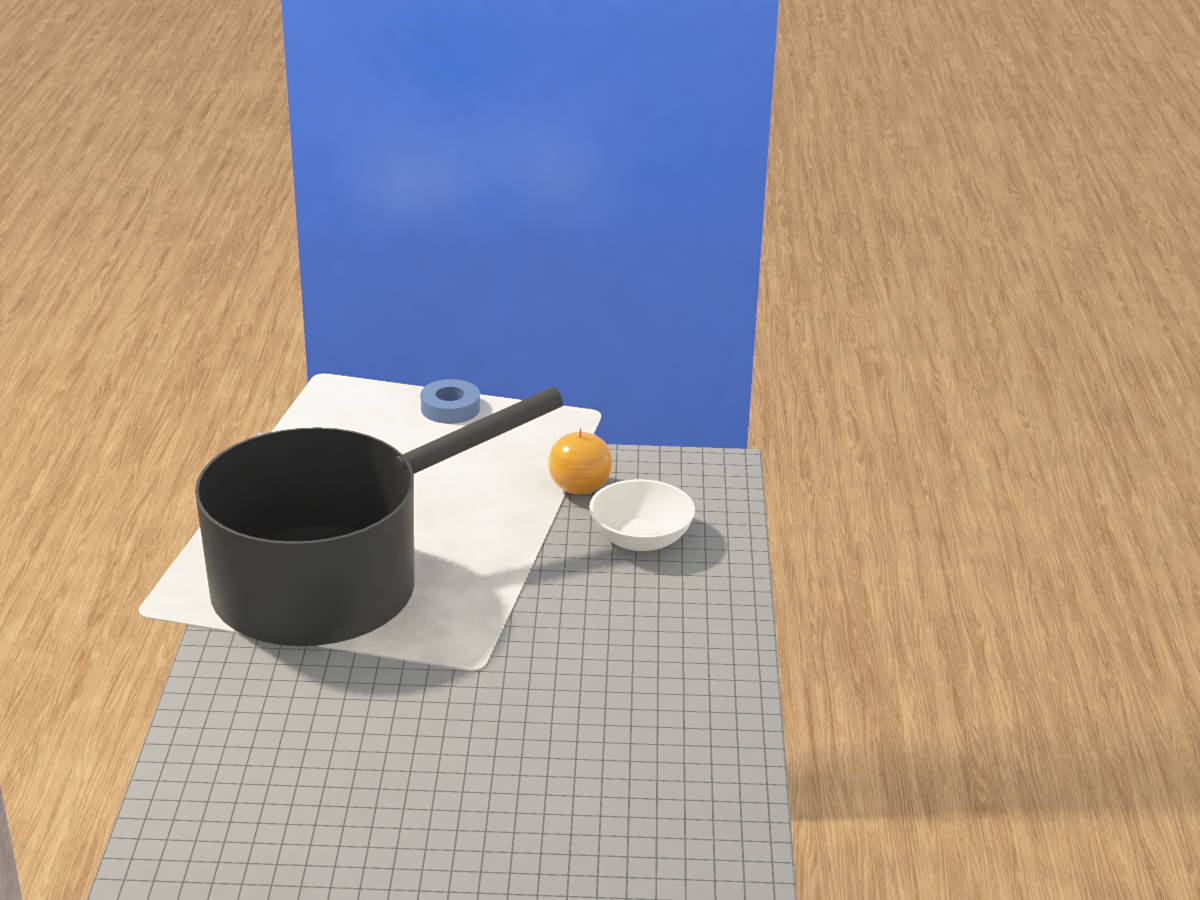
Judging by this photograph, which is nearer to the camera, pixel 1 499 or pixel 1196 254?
pixel 1 499

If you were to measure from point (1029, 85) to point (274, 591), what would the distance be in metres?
4.220

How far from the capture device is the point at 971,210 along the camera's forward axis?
467.9 cm

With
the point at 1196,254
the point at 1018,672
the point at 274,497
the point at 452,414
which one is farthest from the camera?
the point at 1196,254

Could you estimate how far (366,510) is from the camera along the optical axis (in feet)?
6.090

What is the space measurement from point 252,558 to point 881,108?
3894mm

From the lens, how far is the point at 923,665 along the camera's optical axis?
3.111m

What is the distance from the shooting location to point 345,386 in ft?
6.976

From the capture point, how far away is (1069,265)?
14.507 feet

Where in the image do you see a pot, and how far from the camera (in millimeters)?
(319, 505), 1866 millimeters

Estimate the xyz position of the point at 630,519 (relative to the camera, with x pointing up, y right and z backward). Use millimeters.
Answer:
(-70, 31, -1903)

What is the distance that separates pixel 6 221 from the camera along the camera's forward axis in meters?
4.512

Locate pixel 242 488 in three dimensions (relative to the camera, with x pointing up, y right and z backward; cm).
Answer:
(-3.7, -34.4, -181.8)

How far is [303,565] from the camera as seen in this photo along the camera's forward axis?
5.475ft

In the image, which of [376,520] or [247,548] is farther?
[376,520]

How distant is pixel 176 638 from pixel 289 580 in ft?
5.021

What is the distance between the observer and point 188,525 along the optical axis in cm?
342.0

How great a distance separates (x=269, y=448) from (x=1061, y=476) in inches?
85.38
